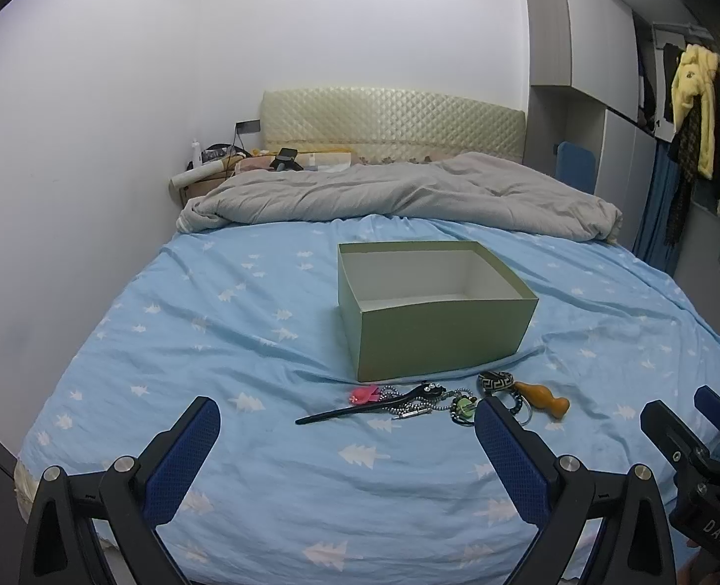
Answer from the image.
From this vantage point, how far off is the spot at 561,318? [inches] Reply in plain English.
19.5 inches, roughly.
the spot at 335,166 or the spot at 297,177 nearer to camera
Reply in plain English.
the spot at 297,177
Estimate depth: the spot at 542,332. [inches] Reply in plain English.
Around 18.0 inches.
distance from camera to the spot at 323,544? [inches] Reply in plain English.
Roughly 7.8 inches from the viewpoint.
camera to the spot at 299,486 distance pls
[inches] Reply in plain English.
About 9.6 inches.
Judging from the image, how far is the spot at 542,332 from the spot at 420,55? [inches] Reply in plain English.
I get 76.6 inches.
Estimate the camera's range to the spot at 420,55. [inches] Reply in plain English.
The depth is 60.1 inches.
